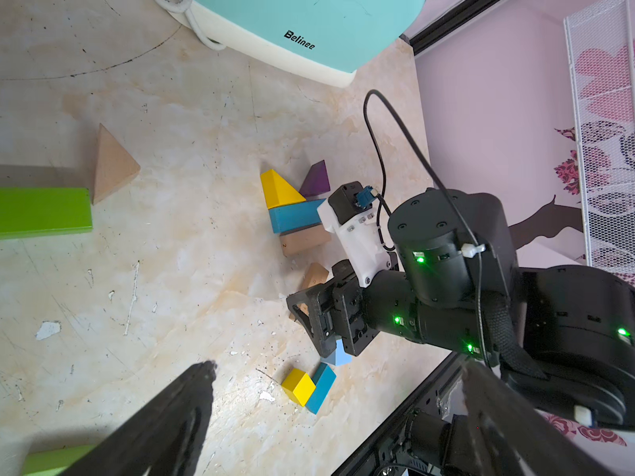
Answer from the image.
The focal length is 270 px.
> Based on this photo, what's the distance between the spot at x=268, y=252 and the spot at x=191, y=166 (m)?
0.123 m
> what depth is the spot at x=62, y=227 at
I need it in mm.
196 mm
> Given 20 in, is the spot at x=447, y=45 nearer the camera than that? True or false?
False
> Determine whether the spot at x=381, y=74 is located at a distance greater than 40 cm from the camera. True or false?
True
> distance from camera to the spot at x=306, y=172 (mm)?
383 mm
